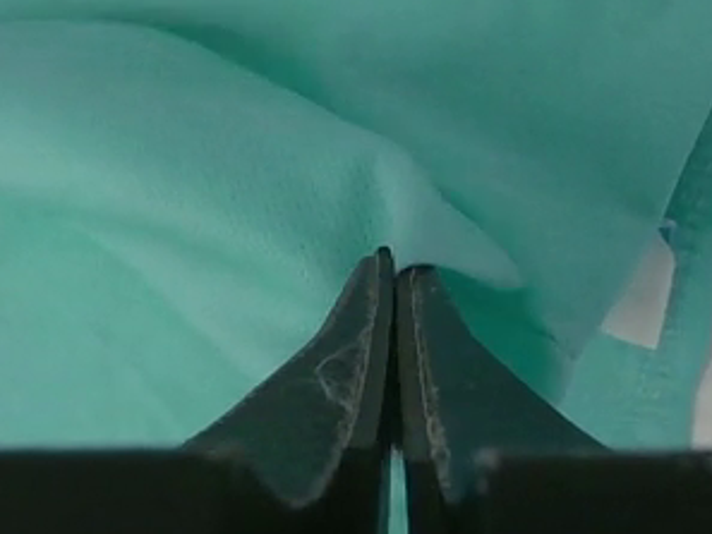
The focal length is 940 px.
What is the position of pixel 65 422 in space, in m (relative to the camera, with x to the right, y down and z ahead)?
(-0.079, 0.042, 0.268)

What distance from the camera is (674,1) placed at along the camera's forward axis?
0.191 metres

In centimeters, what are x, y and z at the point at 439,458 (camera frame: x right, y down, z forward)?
(0.7, 1.5, 7.7)

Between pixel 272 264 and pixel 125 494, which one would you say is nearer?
pixel 125 494

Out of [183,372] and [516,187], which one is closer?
[516,187]

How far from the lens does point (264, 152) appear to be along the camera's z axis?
19.0cm

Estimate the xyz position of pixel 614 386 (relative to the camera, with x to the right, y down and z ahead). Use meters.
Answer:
(0.059, 0.027, 0.213)

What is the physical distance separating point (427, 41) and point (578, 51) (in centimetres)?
3.4

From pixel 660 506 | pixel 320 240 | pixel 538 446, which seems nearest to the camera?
pixel 660 506

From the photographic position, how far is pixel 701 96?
193 millimetres

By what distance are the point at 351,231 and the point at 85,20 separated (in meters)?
0.104

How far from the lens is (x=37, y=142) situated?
20.4 cm

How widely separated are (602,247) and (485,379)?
108 mm

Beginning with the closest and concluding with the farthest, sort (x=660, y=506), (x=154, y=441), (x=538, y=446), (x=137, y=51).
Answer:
(x=660, y=506), (x=538, y=446), (x=137, y=51), (x=154, y=441)

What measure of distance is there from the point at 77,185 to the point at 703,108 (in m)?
0.134

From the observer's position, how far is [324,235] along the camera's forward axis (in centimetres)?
18.3

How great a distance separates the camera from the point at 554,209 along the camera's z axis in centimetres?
19.9

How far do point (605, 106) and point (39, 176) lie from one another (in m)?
0.124

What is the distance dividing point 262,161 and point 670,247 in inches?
3.54

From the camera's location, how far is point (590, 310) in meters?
0.194

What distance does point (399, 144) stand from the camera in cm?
20.7

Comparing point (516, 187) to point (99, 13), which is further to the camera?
point (99, 13)

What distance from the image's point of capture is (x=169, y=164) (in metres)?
0.193
